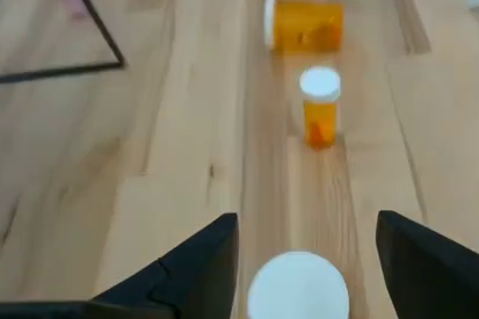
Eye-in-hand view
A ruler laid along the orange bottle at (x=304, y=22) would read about 2.7 inches.
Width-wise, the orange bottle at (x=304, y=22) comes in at 1.7 inches.
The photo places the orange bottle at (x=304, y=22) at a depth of 13.0 inches.
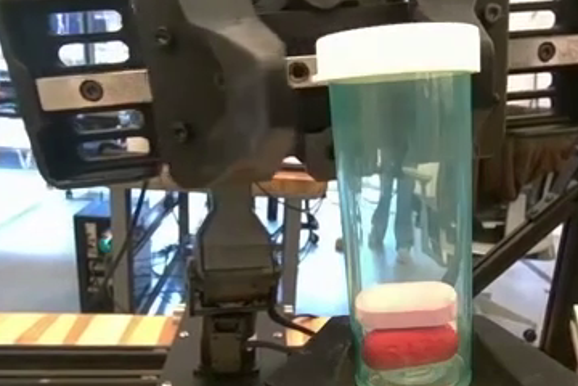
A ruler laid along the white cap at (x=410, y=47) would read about 1.0 inches.
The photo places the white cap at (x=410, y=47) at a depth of 3.1 inches.
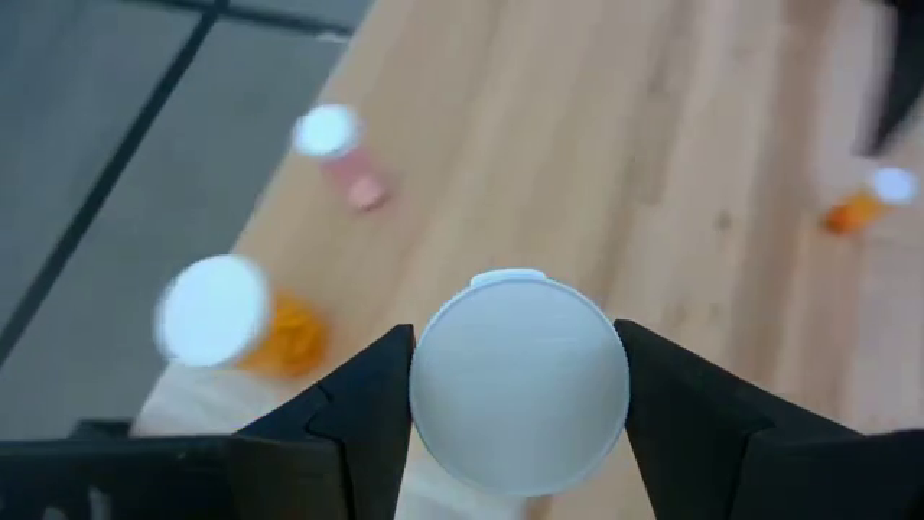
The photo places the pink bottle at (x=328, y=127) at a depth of 8.3 inches.
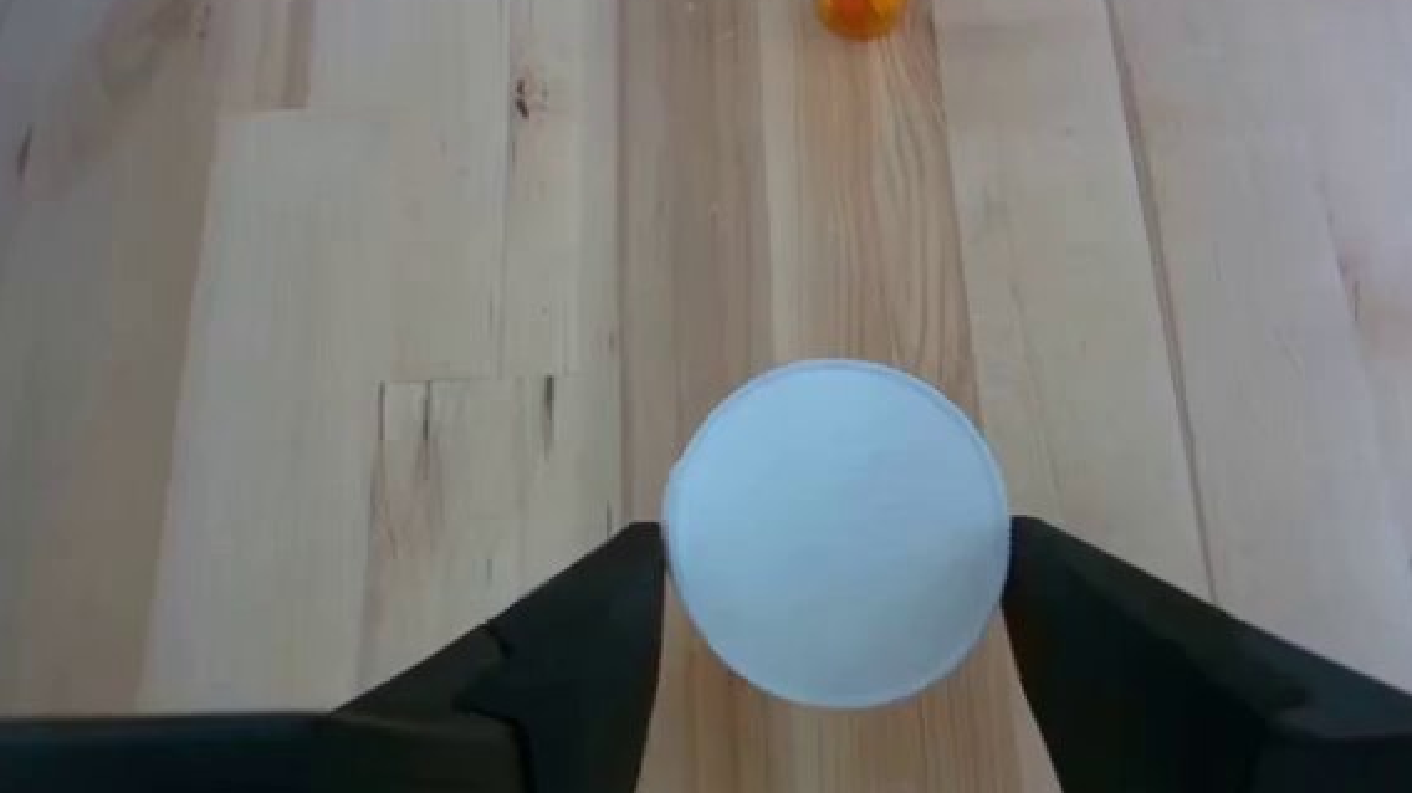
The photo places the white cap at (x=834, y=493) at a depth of 4.1 inches.
